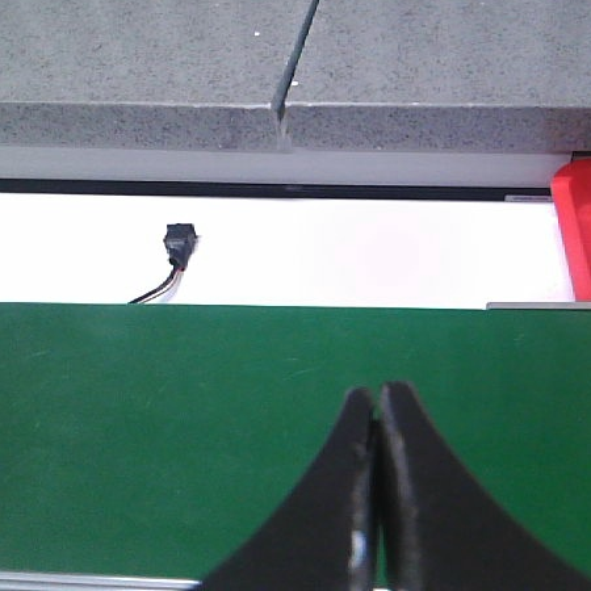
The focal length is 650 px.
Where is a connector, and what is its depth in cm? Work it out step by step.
Location: (180, 242)
Edges: (172, 265), (185, 223)
Size in pixels = √((185 - 172)² + (265 - 223)²) = 44 px
Actual size ≈ 3.4 cm
Depth = focal length · actual size / size in pixels = 650 · 3.4 / 44 = 50.2 cm
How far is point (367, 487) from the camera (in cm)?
8.0
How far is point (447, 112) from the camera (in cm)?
46.1
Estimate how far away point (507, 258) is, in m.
0.483
